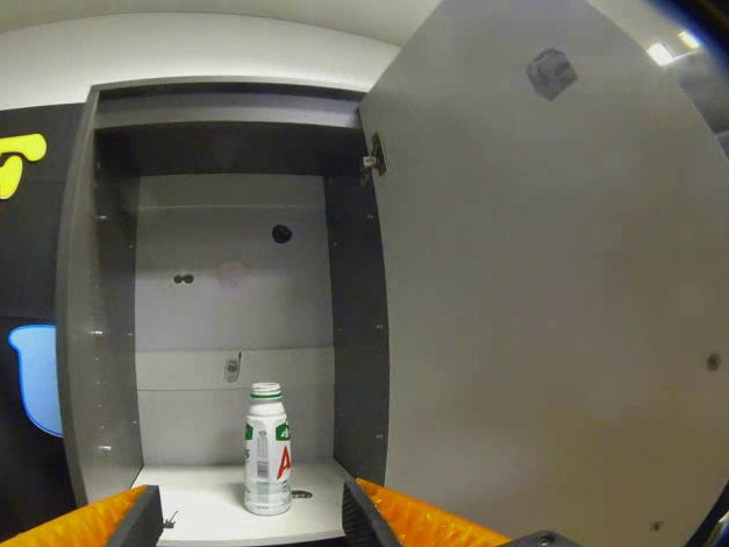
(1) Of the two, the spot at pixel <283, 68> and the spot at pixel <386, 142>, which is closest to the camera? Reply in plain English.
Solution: Weighing the spot at pixel <283, 68> against the spot at pixel <386, 142> for camera distance, the nearer is the spot at pixel <386, 142>.
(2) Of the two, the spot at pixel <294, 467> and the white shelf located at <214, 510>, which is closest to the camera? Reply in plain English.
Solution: Weighing the spot at pixel <294, 467> against the white shelf located at <214, 510> for camera distance, the nearer is the white shelf located at <214, 510>.
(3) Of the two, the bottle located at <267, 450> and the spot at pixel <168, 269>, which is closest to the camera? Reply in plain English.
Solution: Weighing the bottle located at <267, 450> against the spot at pixel <168, 269> for camera distance, the nearer is the bottle located at <267, 450>.
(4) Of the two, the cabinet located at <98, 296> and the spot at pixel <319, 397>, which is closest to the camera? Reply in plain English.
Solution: Weighing the cabinet located at <98, 296> against the spot at pixel <319, 397> for camera distance, the nearer is the cabinet located at <98, 296>.
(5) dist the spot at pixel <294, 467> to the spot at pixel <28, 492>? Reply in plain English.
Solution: The spot at pixel <294, 467> and the spot at pixel <28, 492> are 616 millimeters apart.
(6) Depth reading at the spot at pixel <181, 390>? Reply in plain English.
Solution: In this image, the depth of the spot at pixel <181, 390> is roughly 505 millimeters.
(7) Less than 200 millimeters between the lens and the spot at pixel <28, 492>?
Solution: No.
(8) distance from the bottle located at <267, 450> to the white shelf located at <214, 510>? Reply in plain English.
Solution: A string stretched from the bottle located at <267, 450> to the white shelf located at <214, 510> would measure 124 millimeters.
